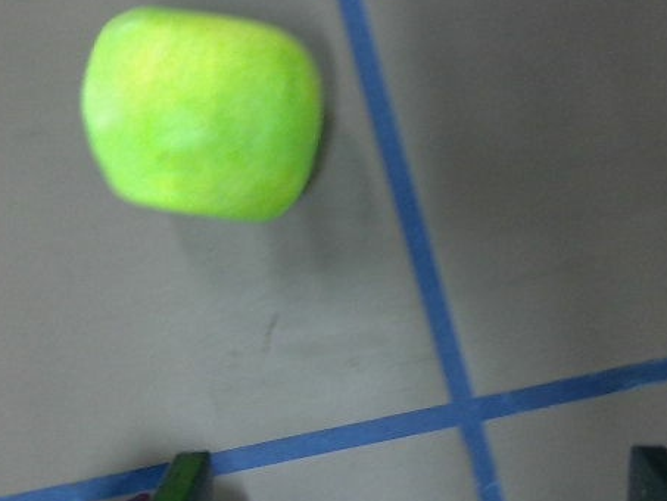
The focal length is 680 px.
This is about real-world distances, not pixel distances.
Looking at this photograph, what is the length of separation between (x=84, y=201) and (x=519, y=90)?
0.182 meters

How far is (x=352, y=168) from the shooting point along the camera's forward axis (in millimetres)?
275

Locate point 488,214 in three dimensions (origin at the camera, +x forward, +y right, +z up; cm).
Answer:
(27.2, 6.2, 1.5)

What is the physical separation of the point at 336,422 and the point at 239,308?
0.061 metres

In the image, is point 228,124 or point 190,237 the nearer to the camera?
point 228,124

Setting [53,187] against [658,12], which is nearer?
[658,12]

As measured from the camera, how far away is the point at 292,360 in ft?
0.929

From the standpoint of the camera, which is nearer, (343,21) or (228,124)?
(228,124)

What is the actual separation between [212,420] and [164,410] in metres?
0.021

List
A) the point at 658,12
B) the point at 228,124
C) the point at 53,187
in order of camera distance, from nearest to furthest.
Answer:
1. the point at 228,124
2. the point at 658,12
3. the point at 53,187

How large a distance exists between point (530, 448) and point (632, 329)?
6.3 cm

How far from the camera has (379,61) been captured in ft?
0.890

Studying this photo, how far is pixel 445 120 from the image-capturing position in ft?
0.889

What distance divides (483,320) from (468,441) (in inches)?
1.96

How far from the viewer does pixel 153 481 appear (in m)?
0.292

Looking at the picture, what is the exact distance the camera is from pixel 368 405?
28.2 centimetres

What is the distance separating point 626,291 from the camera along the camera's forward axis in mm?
270

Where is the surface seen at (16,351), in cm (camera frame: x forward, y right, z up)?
(29.2, -13.1, -4.2)

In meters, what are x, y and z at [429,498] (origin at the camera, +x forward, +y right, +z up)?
(0.283, 0.039, -0.101)

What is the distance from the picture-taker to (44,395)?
11.51 inches

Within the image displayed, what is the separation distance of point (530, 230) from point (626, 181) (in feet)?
0.139

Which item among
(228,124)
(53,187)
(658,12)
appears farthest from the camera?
(53,187)

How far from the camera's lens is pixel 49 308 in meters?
0.289
